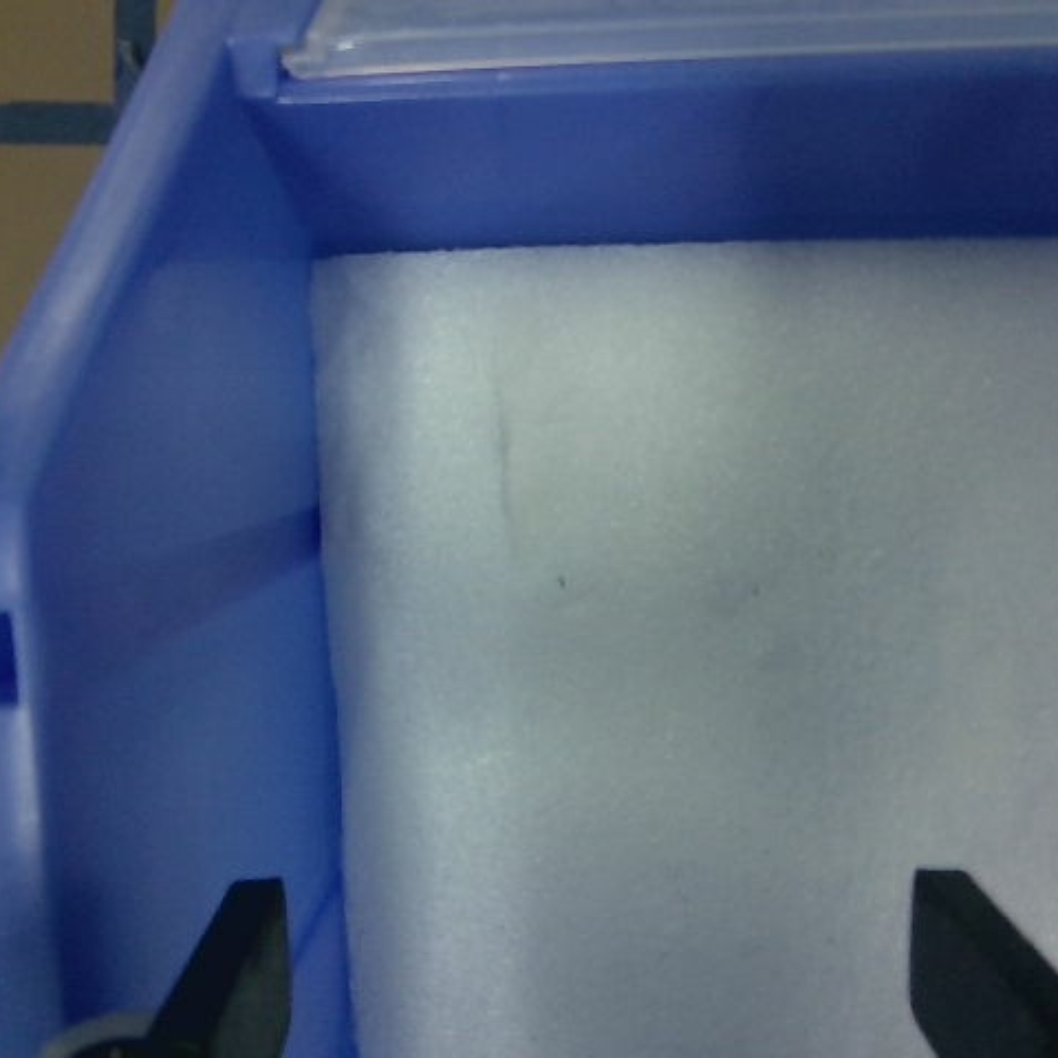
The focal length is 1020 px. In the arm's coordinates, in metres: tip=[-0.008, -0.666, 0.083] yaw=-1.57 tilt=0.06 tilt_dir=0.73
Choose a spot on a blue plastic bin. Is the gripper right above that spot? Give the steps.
Blue plastic bin: at (131, 651)
Spot straight below the gripper: (582, 781)
Offset right in the image ≈ -0.063 m
Offset up in the image ≈ 0.044 m
Image right, in the arm's axes = (cos(yaw), sin(yaw)) = (cos(-1.57), sin(-1.57)) = (0.001, -1.000)
Image up, in the arm's axes = (-sin(yaw), cos(yaw)) = (1.000, 0.001)
Move = offset right × image right + offset up × image up = -0.063 × (0.001, -1.000) + 0.044 × (1.000, 0.001) = (0.044, 0.063) m
Goal = tip + move = (-0.008, -0.666) + (0.044, 0.063) = (0.036, -0.603) m
Length of the move = √(0.044² + 0.063²) = 0.077 m
Lined up (within 0.02 m)? 0.077 ≥ 0.02, so no
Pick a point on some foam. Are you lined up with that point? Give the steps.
Foam: at (741, 560)
Spot straight below the gripper: (582, 781)
Offset right in the image ≈ 0.034 m
Offset up in the image ≈ 0.048 m
Image right, in the arm's axes = (cos(yaw), sin(yaw)) = (cos(-1.57), sin(-1.57)) = (0.001, -1.000)
Image up, in the arm's axes = (-sin(yaw), cos(yaw)) = (1.000, 0.001)
Move = offset right × image right + offset up × image up = 0.034 × (0.001, -1.000) + 0.048 × (1.000, 0.001) = (0.048, -0.034) m
Goal = tip + move = (-0.008, -0.666) + (0.048, -0.034) = (0.040, -0.700) m
Length of the move = √(0.048² + (-0.034)²) = 0.059 m
Lined up (within 0.02 m)? 0.059 ≥ 0.02, so no
